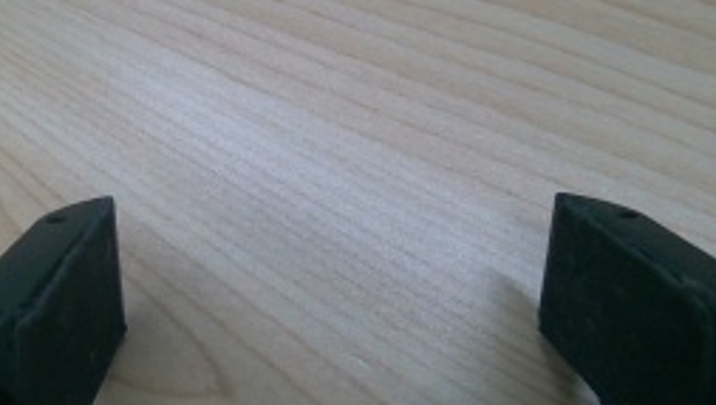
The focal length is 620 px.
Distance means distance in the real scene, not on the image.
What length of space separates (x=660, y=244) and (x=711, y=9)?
0.336 ft

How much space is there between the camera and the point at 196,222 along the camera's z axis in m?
0.112

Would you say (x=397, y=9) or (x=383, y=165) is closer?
(x=383, y=165)

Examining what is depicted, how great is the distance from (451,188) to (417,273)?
0.019 metres

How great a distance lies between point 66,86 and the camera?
0.124 m

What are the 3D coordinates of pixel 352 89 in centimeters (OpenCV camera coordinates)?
(-0.1, -2.4, 13.1)

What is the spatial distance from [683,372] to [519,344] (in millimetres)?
42

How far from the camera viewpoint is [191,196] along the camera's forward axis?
0.376 ft

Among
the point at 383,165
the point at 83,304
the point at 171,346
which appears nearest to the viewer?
the point at 83,304

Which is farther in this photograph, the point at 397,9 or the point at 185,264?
the point at 397,9

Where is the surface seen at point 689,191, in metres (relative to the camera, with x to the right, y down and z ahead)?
(0.064, -0.002, 0.128)

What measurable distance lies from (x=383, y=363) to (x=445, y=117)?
53 mm

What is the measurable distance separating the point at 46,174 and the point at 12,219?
0.011 meters

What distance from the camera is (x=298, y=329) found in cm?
10.5

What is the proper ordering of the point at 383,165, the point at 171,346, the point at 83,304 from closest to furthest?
the point at 83,304 < the point at 171,346 < the point at 383,165

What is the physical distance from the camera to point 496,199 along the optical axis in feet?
0.401

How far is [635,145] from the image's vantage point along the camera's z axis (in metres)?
0.132

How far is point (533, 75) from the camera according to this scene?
0.454ft

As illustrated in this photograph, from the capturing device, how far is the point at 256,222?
0.114m

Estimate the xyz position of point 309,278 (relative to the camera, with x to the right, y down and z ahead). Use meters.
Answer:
(-0.009, 0.014, 0.110)

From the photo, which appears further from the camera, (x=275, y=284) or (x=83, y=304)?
(x=275, y=284)

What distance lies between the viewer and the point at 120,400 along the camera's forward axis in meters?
0.096

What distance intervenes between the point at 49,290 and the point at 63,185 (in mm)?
56
